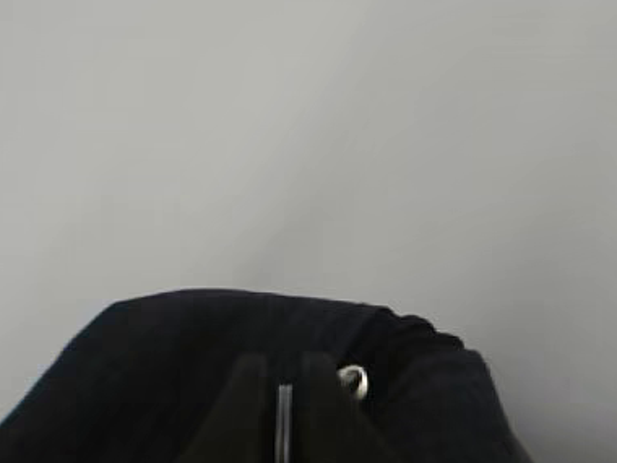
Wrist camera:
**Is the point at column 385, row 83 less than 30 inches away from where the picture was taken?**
yes

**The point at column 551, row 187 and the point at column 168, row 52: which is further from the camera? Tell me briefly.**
The point at column 168, row 52 is further away.

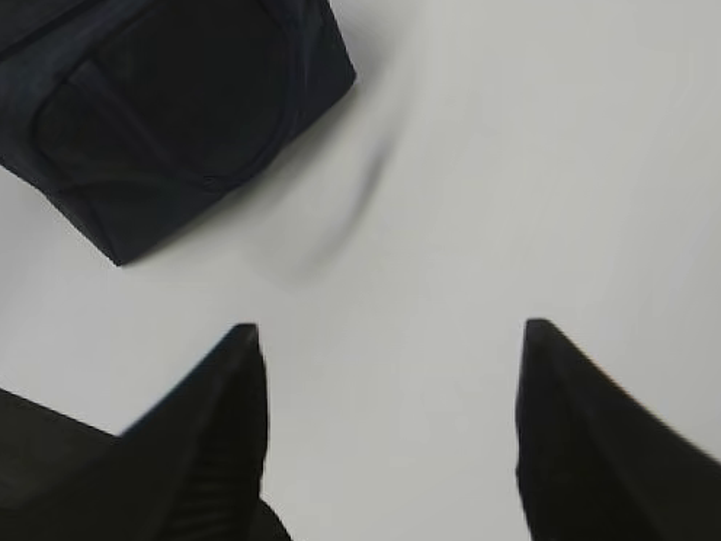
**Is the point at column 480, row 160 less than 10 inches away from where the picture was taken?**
no

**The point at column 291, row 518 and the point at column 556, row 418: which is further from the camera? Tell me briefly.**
The point at column 291, row 518 is further away.

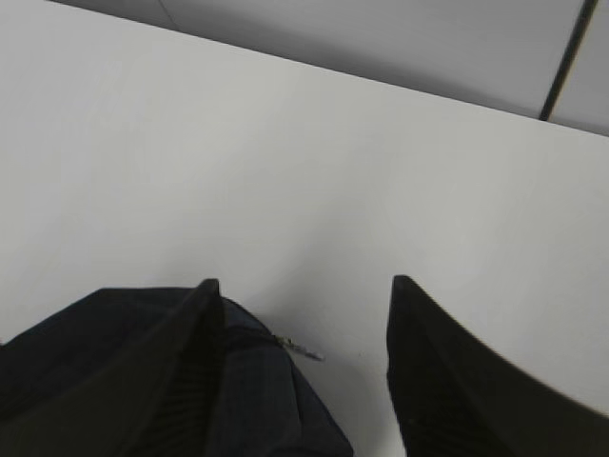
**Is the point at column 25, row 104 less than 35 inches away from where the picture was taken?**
yes

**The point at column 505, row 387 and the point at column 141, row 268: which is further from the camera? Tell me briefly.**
The point at column 141, row 268 is further away.

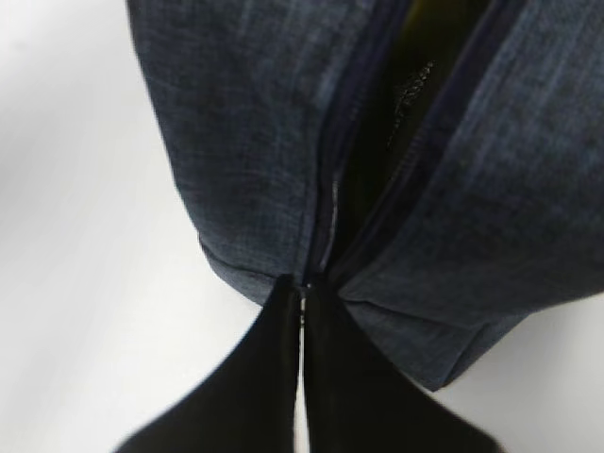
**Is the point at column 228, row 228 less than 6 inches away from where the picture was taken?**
yes

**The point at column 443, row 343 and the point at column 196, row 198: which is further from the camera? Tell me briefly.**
The point at column 443, row 343 is further away.

